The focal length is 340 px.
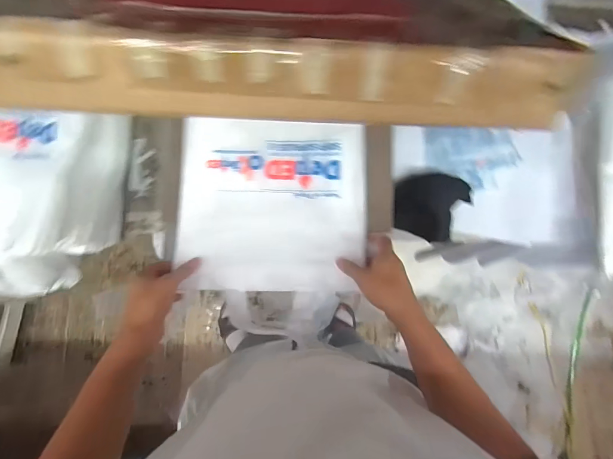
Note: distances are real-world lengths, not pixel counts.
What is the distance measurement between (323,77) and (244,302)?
421 mm

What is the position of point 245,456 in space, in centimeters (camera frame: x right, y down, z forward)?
(-4.3, 16.1, 24.6)

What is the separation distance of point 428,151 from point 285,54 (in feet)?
1.907

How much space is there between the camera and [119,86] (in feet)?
0.640

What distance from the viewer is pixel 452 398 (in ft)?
1.253

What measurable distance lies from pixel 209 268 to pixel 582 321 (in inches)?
60.00

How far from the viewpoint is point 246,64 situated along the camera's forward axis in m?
0.182

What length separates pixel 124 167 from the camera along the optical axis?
0.672 m

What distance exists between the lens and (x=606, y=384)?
1.337m

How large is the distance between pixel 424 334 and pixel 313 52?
0.357 metres

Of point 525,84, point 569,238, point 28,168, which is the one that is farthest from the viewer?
point 569,238

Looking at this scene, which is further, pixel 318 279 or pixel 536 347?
pixel 536 347

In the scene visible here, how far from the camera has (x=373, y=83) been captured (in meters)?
0.183

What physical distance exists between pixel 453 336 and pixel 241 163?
3.763ft

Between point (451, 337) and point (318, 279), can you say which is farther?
point (451, 337)

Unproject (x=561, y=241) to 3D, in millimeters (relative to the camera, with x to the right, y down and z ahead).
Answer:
(495, 24, 655)

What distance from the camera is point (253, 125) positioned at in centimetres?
56.2

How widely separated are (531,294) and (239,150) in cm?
136.1

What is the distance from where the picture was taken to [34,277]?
59.5cm

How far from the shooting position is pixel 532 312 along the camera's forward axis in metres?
1.373

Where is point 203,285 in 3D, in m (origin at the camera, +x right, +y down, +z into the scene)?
(-0.157, 0.086, 0.532)

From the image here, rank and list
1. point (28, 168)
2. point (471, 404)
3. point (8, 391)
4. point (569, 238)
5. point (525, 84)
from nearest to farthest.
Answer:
point (525, 84) → point (471, 404) → point (28, 168) → point (569, 238) → point (8, 391)
